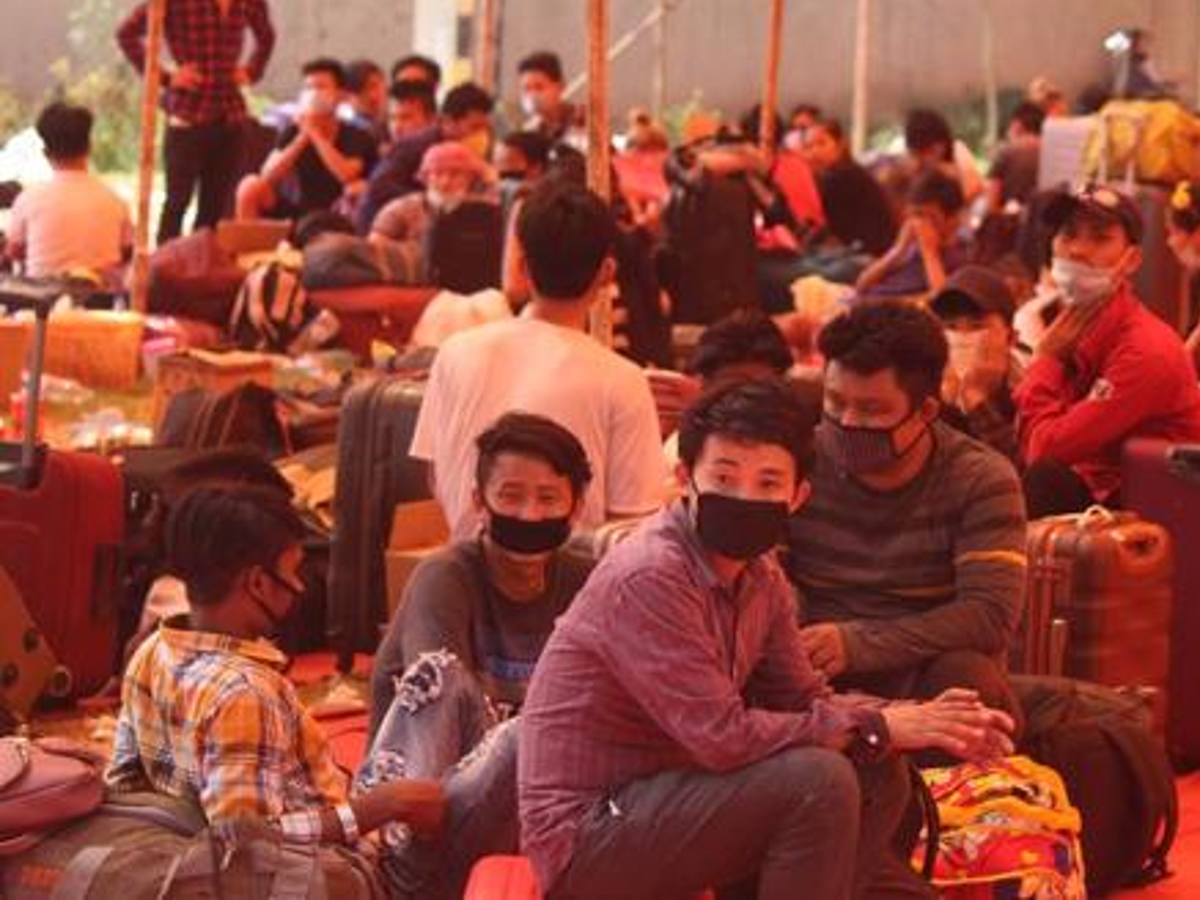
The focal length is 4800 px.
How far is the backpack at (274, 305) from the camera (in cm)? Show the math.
Opposite edges: (268, 260), (268, 352)
Actual span ≈ 32.3 cm
Span in pixels = 352 - 260 = 92 px
Distance = focal length × actual span / span in pixels = 4800 × 32.3 / 92 = 1685.2 cm
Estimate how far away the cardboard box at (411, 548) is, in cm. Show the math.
Opposite edges: (417, 500), (388, 620)
Actual span ≈ 27.5 cm
Span in pixels = √((417 - 388)² + (620 - 500)²) = 123 px
Distance = focal length × actual span / span in pixels = 4800 × 27.5 / 123 = 1073.2 cm
